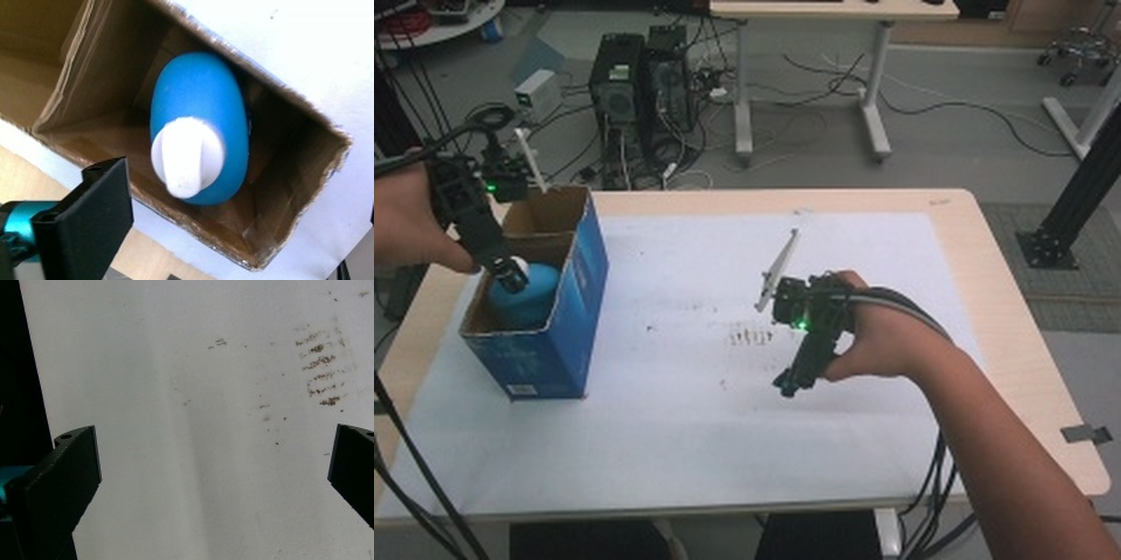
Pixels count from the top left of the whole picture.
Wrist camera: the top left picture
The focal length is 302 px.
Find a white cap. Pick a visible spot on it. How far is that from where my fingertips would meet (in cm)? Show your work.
Where the fingertips would meet: at (251, 186), depth: about 11.4 cm
White cap: at (200, 130), depth: about 12.6 cm
Forward = object depth - fingertip depth = 12.6 - 11.4 = 1.2 cm
Right of the fingertips: about -2.0 cm
Down from the fingertips: about -2.2 cm
Total distance = sqrt(forward^2 + right^2 + down^2) = sqrt(1.2^2 + (-2.0)^2 + (-2.2)^2) = 3.2 cm
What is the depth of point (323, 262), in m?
0.36
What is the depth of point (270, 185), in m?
0.26
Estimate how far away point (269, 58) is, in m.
0.30
